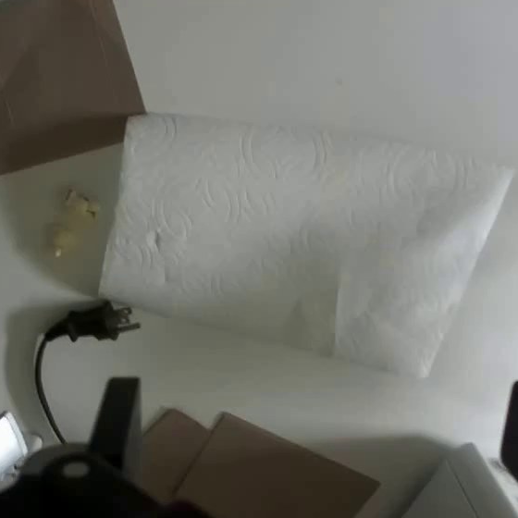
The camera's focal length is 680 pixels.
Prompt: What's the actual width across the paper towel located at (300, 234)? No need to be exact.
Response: Just about 0.16 m.

